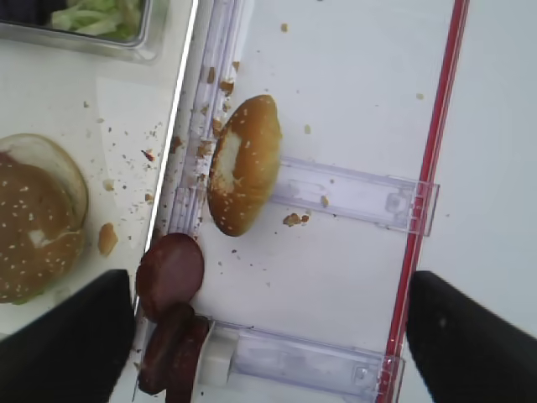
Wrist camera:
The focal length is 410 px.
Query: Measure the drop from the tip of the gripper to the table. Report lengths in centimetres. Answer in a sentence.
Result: The drop is 18.0 centimeters.
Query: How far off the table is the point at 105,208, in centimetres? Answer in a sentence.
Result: It's 0.0 centimeters up.
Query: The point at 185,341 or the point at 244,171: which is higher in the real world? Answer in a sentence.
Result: It's the point at 244,171.
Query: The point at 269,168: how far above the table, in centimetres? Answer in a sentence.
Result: It's 8.3 centimeters up.
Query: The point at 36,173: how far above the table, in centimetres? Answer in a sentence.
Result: Its height is 4.0 centimeters.
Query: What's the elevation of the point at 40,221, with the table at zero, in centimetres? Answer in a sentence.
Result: Its height is 5.0 centimeters.
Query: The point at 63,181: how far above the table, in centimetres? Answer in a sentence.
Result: It's 1.5 centimeters up.
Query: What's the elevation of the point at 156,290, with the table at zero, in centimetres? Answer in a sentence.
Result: Its height is 4.5 centimeters.
